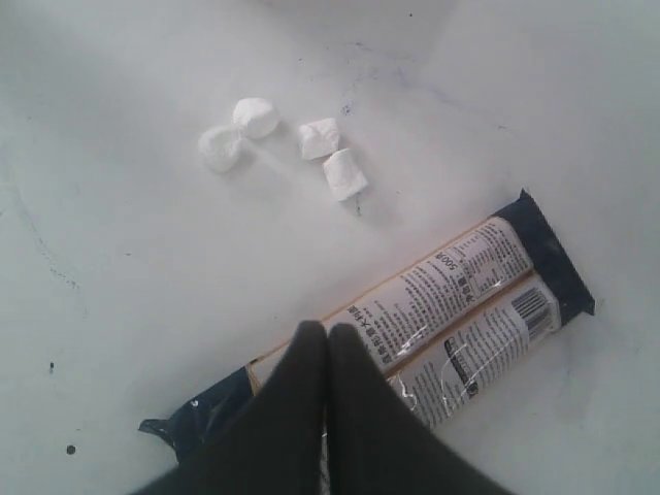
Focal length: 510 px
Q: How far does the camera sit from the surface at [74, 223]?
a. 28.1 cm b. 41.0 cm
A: a
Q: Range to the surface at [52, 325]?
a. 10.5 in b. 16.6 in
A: a
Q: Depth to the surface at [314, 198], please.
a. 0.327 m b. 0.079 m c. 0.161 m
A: a
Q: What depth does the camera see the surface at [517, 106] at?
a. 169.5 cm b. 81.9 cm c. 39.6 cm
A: c
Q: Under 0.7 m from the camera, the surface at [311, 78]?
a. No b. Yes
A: b
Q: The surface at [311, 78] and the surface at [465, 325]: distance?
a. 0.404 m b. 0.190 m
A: b
